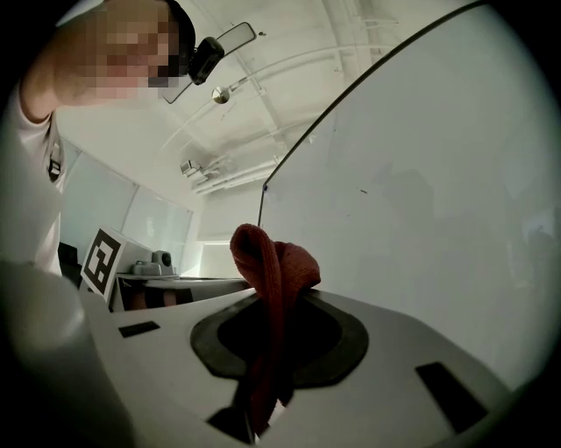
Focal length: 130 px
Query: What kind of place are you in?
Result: An indoor room with white walls
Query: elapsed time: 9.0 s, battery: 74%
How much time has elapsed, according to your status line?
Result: The elapsed time is 9.0 s.
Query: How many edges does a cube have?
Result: A cube has twelve edges.
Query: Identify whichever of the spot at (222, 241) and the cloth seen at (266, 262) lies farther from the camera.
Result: The spot at (222, 241)
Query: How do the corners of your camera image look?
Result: Dark, with fisheye-style vignetting
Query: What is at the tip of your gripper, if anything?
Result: A dark red piece of fabric is at the gripper's tip.
